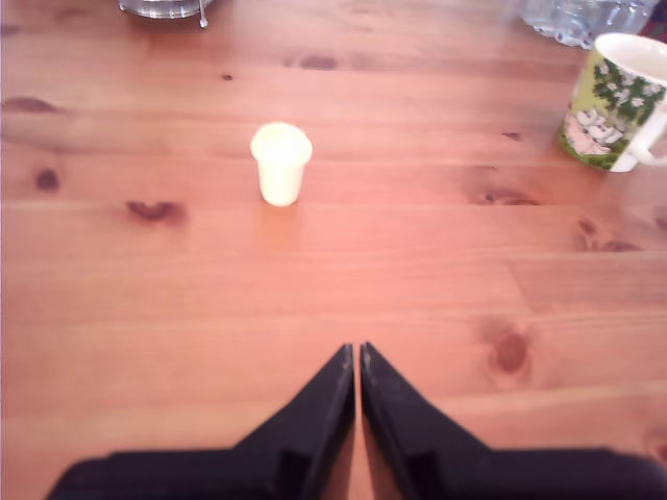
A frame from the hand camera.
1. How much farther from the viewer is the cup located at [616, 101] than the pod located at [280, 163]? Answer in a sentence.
The cup located at [616, 101] is farther by 7.4cm.
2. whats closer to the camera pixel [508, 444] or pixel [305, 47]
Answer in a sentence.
Pixel [508, 444] sits closer.
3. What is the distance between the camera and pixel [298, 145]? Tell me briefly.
Roughly 28.3cm.
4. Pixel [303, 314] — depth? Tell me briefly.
About 25.1cm from the camera.
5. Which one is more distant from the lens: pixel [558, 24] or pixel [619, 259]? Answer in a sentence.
It's pixel [558, 24].
